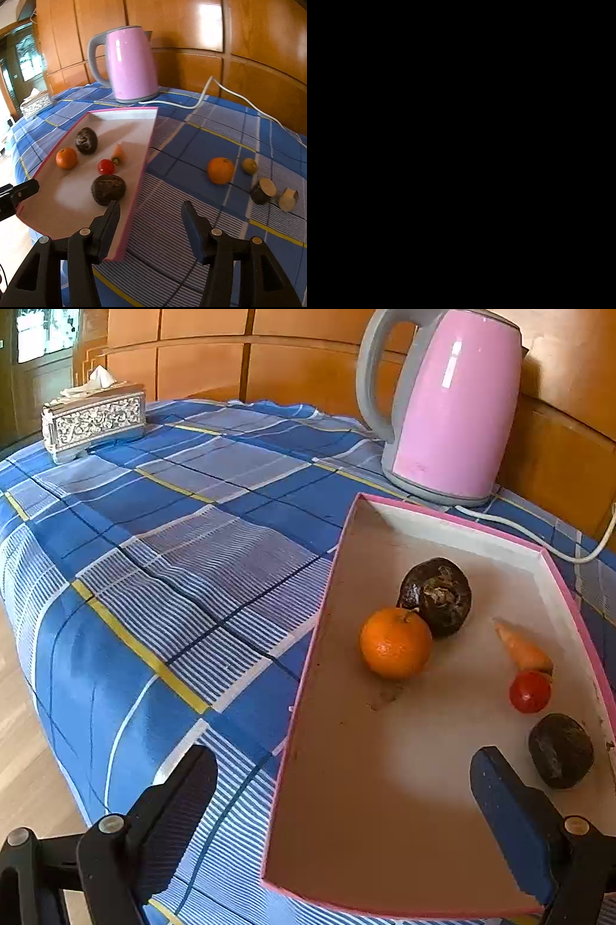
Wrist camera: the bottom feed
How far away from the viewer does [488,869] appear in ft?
0.39

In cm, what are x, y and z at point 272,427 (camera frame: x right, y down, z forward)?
(-6.4, -31.9, 55.0)

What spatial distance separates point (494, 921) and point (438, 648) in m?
0.16

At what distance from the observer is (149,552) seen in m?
0.27

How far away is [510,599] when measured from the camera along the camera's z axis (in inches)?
10.48

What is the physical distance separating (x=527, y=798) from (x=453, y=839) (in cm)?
8.3

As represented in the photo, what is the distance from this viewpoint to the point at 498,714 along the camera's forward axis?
184 mm

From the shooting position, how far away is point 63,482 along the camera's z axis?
37.7 centimetres

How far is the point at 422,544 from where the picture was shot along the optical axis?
307 millimetres

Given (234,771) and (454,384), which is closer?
(234,771)

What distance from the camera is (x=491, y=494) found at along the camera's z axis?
17.08 inches

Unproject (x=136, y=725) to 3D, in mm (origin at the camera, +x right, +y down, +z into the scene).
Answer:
(-93, 55, 172)

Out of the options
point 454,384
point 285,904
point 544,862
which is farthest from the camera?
point 454,384

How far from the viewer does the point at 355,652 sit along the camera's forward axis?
209mm

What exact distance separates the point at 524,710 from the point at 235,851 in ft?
0.57

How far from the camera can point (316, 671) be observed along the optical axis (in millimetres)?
195

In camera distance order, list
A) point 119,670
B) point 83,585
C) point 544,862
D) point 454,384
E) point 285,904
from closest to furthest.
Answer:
point 544,862 < point 285,904 < point 119,670 < point 83,585 < point 454,384

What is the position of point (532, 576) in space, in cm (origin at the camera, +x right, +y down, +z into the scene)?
(21.0, -4.3, 29.5)

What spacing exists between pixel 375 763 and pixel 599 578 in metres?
0.39

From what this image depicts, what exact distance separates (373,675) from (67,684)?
0.20m

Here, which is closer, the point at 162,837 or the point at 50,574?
the point at 162,837

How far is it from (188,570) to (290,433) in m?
0.38
